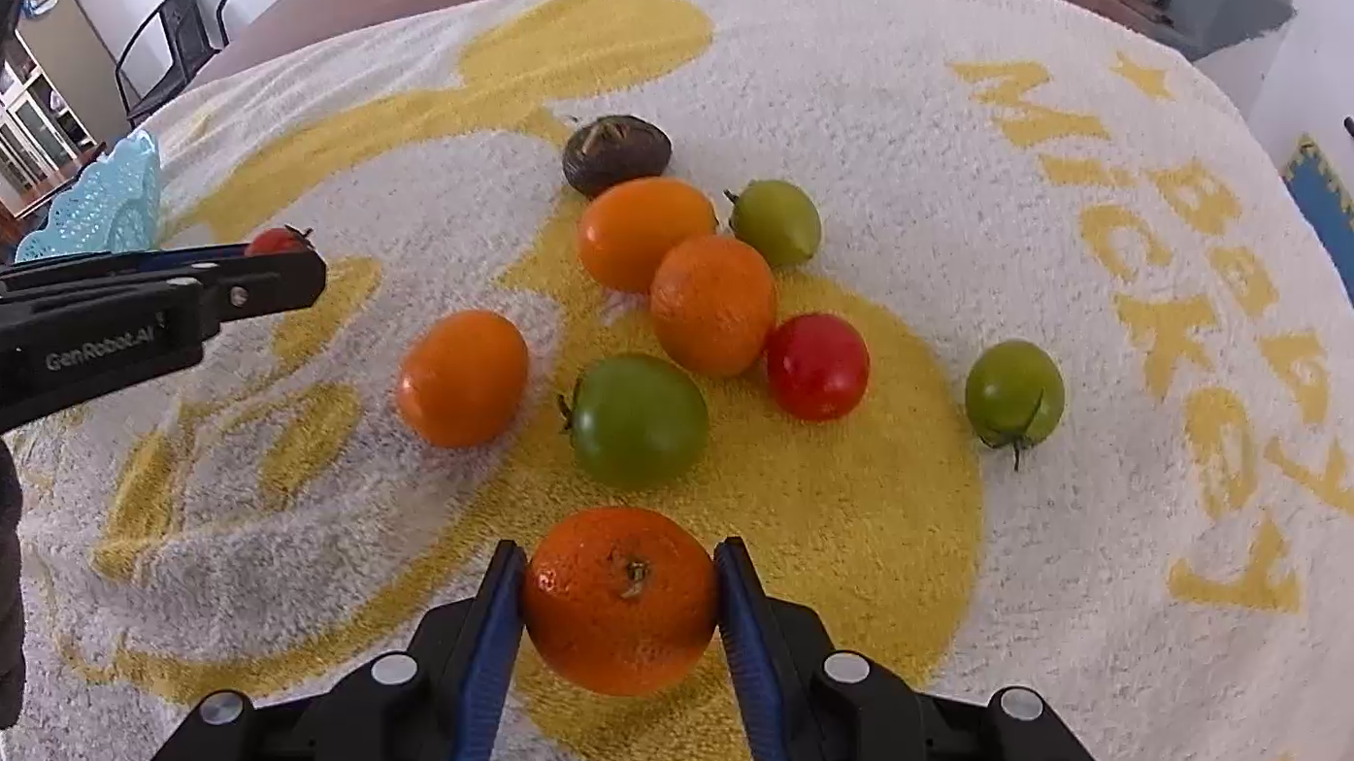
> Cropping away the upper part of the picture bit by bit, which of the green tomato at [634, 416] or the dark round fruit at [612, 149] is the last to remain?
[A] the dark round fruit [B] the green tomato
B
> Cropping in from just one edge, from which edge, bottom or top, would the green tomato at [634, 416] survive longer than the dark round fruit at [612, 149]?
[A] bottom [B] top
B
